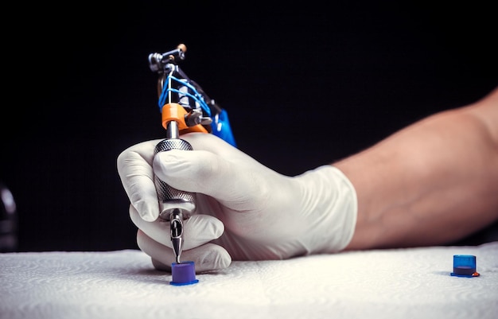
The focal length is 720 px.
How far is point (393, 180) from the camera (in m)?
0.658
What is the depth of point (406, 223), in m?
0.660
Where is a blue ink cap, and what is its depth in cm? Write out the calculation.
Position in the image: (464, 266)
Endpoints: (453, 261), (479, 274)
Apparent size = √((479 - 453)² + (274 - 261)²) = 29 px
Physical size ≈ 2.0 cm
Distance = focal length · physical size / apparent size = 720 · 2.0 / 29 = 49.7 cm
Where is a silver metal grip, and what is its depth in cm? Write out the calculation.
Position in the image: (170, 192)
Endpoints: (169, 138), (175, 214)
Apparent size = √((175 - 169)² + (214 - 138)²) = 76 px
Physical size ≈ 4.9 cm
Distance = focal length · physical size / apparent size = 720 · 4.9 / 76 = 46.4 cm
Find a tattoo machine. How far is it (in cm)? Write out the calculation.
Position in the image: (176, 123)
Endpoints: (179, 263), (182, 44)
Apparent size = √((182 - 179)² + (263 - 44)²) = 219 px
Physical size ≈ 15.8 cm
Distance = focal length · physical size / apparent size = 720 · 15.8 / 219 = 51.9 cm
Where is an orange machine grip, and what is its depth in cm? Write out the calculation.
Position in the image: (179, 118)
Endpoints: (162, 108), (208, 132)
Apparent size = √((208 - 162)² + (132 - 108)²) = 52 px
Physical size ≈ 3.5 cm
Distance = focal length · physical size / apparent size = 720 · 3.5 / 52 = 48.5 cm
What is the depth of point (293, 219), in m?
0.564
